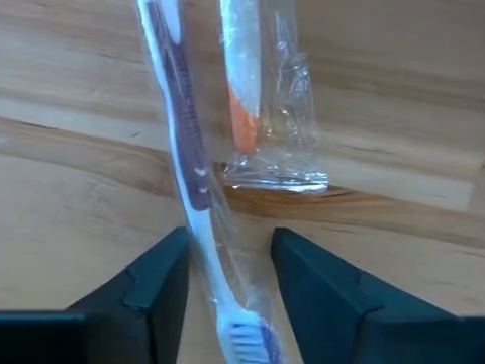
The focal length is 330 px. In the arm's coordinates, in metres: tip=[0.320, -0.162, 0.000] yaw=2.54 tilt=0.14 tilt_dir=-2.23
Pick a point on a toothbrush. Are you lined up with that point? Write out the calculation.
Toothbrush: pixel (246, 24)
Where the gripper would land: (232, 241)
Error right in the picture ≈ 0.002 m
Error up in the picture ≈ 0.066 m
Picture right, in the arm's axes = (cos(yaw), sin(yaw)) = (cos(2.54), sin(2.54)) = (-0.824, 0.566)
Picture up, in the arm's axes = (-sin(yaw), cos(yaw)) = (-0.566, -0.824)
Move = error right * picture right + error up * picture up = 0.002 * (-0.824, 0.566) + 0.066 * (-0.566, -0.824) = (-0.039, -0.053) m
Goal = tip + move = (0.320, -0.162) + (-0.039, -0.053) = (0.281, -0.215) m
Length of the move = sqrt((-0.039)^2 + (-0.053)^2) = 0.066 m
Lined up (within 0.02 m)? 0.066 >= 0.02, so no
